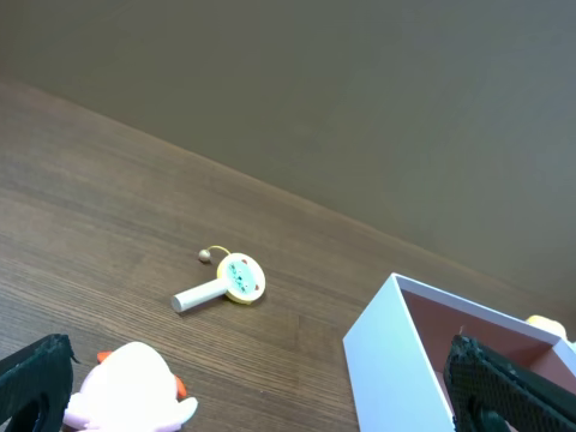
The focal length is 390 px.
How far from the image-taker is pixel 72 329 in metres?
0.263

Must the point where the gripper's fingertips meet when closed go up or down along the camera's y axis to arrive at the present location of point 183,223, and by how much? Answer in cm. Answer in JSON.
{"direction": "up", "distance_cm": 2.5}

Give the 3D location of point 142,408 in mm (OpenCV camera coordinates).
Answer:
(-79, 104, 203)

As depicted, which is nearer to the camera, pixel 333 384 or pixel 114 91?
pixel 333 384

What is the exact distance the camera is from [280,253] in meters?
0.466

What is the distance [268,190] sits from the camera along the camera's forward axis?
23.84 inches

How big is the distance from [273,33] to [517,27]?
1.025 ft

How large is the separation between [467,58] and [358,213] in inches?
10.46

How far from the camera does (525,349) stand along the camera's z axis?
0.385 m

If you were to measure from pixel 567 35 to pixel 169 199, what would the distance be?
54.2 centimetres

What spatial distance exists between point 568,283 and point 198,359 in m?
0.690

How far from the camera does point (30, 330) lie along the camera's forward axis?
0.815ft

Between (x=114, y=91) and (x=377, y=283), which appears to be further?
(x=114, y=91)

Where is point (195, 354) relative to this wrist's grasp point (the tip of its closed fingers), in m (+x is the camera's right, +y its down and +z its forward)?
(-0.064, 0.072, 0.197)

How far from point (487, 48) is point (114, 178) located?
1.651 ft

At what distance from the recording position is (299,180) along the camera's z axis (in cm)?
62.0

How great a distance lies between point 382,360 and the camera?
0.310 m

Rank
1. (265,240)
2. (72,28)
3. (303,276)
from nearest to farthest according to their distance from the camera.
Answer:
(303,276)
(265,240)
(72,28)

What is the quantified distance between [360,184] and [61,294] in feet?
1.495

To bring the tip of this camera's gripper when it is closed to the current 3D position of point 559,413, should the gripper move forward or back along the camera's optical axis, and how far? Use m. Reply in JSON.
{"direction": "back", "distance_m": 0.031}

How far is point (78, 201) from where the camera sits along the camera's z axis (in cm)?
38.3

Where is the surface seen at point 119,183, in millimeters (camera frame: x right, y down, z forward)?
(-198, -39, 443)

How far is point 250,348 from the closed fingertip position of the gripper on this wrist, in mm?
242

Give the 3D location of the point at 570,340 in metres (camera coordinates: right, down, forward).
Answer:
(0.430, 0.190, 0.619)

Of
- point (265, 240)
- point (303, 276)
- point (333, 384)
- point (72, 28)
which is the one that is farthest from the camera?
point (72, 28)

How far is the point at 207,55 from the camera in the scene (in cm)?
53.3

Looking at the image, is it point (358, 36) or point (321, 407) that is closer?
point (321, 407)
